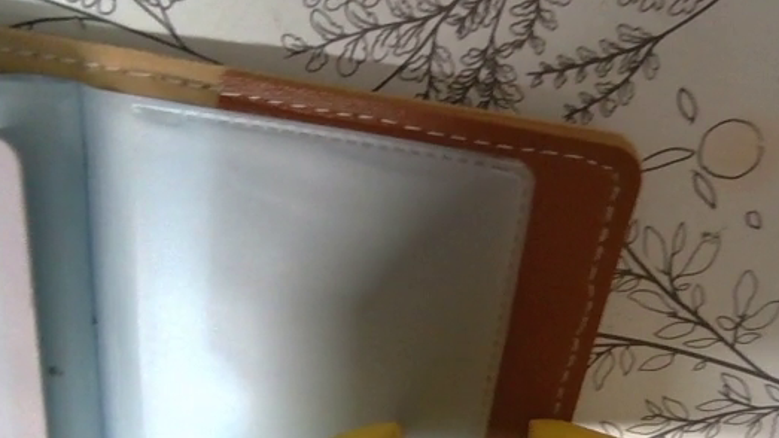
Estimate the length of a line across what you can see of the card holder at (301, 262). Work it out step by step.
Actual span: about 8.1 cm
Opposite edges: (38, 300), (577, 394)
Apparent span = sqrt((577 - 38)^2 + (394 - 300)^2) = 547 px
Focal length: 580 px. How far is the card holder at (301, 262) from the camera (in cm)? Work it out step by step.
Depth = focal length * actual span / apparent span = 580 * 8.1 / 547 = 8.6 cm
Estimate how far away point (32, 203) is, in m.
0.079
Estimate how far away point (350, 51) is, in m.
0.080
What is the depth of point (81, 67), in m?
0.078
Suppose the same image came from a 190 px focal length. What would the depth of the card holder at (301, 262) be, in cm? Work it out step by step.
Depth = focal length * actual span / apparent span = 190 * 8.1 / 547 = 2.8 cm
